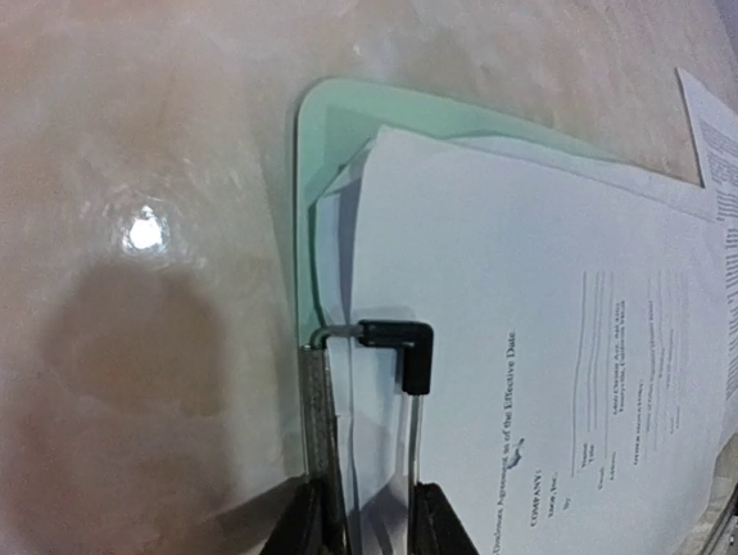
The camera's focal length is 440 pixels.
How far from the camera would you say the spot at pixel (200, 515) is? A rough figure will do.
Maybe 0.08 m.

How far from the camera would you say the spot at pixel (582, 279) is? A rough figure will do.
Maybe 0.14 m.

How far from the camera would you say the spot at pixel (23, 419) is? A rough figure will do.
Maybe 0.07 m.

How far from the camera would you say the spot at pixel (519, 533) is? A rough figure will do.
Maybe 0.13 m.

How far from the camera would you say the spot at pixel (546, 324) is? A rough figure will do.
Maybe 0.13 m.

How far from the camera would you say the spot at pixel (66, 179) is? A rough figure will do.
Maybe 0.07 m.

